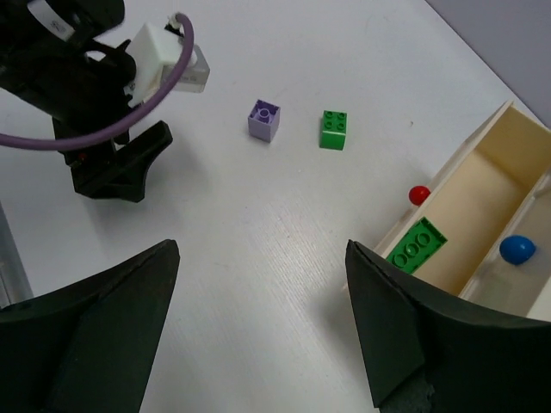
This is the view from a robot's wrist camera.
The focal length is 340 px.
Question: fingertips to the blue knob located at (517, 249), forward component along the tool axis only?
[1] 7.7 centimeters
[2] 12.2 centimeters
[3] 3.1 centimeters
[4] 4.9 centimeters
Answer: 3

